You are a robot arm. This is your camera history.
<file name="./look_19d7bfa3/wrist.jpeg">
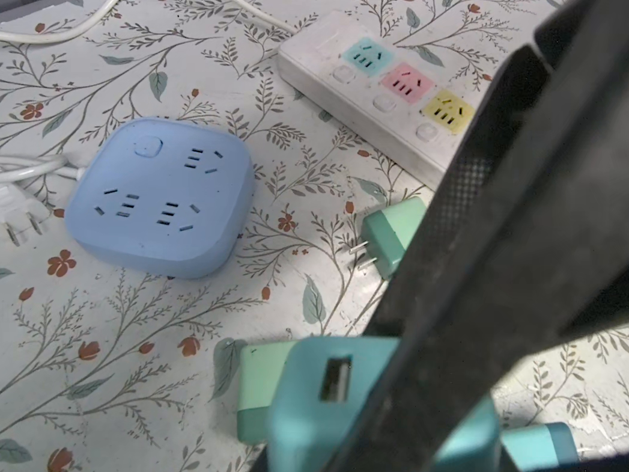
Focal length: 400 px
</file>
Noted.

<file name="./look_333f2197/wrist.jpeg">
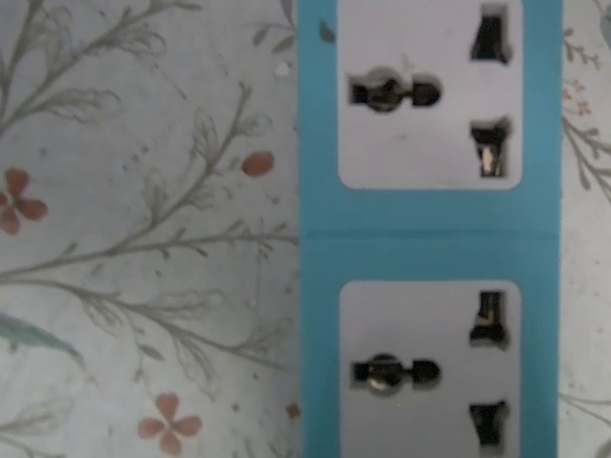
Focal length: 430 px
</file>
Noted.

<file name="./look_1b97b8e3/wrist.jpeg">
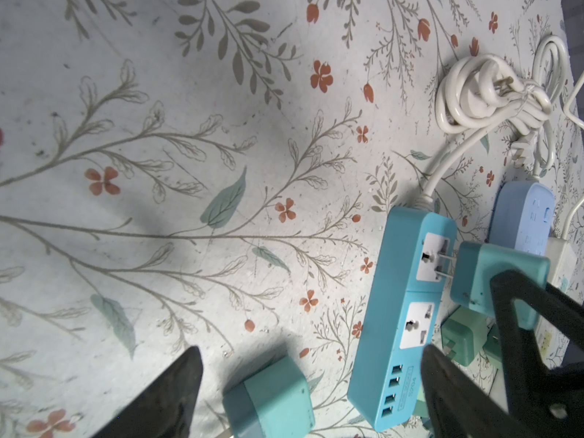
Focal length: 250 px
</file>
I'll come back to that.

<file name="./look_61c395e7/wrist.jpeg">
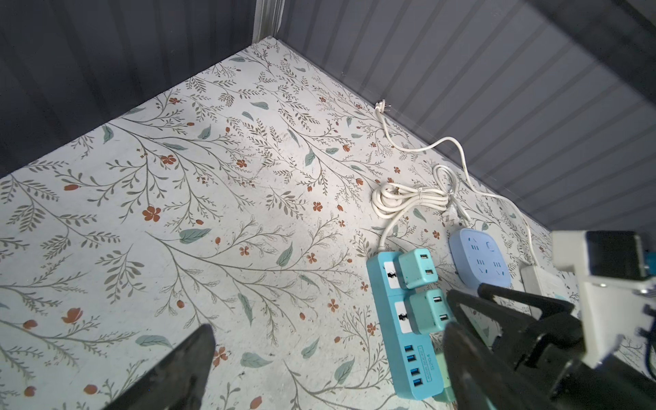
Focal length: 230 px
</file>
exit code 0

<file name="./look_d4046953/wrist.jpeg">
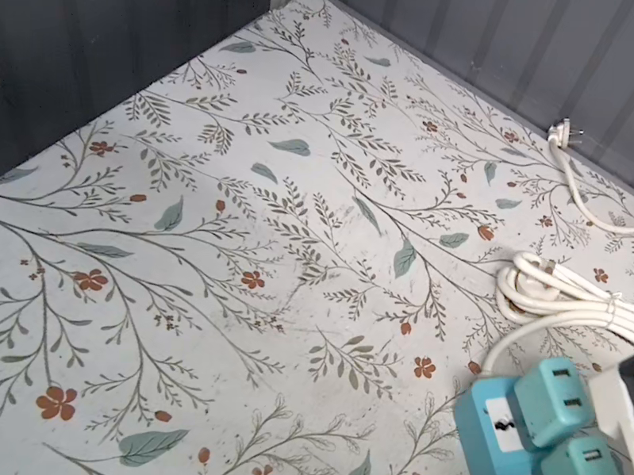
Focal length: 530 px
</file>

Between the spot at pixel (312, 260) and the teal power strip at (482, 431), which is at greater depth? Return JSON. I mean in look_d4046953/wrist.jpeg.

{"result": "spot at pixel (312, 260)"}

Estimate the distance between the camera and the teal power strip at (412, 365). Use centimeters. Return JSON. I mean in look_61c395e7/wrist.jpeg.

{"result_cm": 26.5}

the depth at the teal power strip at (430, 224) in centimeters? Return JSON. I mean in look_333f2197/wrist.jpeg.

{"result_cm": 7.7}

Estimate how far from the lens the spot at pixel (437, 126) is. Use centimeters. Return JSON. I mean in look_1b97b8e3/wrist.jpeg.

{"result_cm": 20.8}

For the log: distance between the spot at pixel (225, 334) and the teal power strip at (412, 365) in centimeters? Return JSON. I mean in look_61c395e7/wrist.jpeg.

{"result_cm": 21.0}

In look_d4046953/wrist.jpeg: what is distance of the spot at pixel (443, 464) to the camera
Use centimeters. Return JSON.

{"result_cm": 31.6}

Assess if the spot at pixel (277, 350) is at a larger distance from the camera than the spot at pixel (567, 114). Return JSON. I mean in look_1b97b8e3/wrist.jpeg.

{"result": false}

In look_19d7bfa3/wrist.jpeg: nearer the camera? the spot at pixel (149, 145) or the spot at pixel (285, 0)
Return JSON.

{"result": "spot at pixel (149, 145)"}

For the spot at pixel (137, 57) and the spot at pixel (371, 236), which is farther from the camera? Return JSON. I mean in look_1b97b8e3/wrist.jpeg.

{"result": "spot at pixel (371, 236)"}

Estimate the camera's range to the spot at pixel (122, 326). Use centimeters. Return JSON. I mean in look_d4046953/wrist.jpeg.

{"result_cm": 35.1}

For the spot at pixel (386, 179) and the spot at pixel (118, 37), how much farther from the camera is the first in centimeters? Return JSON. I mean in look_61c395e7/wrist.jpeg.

{"result_cm": 15.8}

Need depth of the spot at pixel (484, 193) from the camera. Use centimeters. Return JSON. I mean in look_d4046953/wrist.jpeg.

{"result_cm": 48.8}

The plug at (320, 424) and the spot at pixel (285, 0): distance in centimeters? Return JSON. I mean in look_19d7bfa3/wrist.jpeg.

{"result_cm": 43.2}

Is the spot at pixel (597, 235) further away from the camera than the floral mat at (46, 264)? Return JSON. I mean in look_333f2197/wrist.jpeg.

{"result": false}

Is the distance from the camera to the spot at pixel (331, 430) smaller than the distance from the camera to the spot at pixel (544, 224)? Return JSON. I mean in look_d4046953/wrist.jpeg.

{"result": true}

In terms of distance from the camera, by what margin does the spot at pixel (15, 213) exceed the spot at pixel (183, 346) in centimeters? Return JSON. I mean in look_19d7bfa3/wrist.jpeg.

{"result_cm": 4.4}

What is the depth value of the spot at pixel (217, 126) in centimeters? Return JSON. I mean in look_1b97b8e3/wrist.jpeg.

{"result_cm": 12.9}

